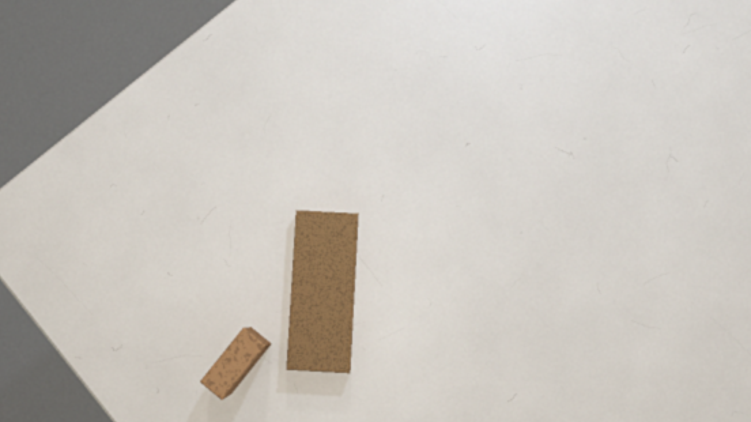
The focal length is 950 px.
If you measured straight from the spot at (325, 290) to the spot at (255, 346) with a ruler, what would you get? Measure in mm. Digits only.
67
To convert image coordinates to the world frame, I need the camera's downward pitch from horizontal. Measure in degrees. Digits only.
83
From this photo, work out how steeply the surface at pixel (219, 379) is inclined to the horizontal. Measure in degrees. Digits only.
0
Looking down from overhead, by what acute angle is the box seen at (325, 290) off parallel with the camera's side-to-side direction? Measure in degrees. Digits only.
87
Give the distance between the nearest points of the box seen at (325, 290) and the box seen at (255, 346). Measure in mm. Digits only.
11
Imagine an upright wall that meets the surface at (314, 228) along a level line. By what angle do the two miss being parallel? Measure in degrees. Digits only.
90
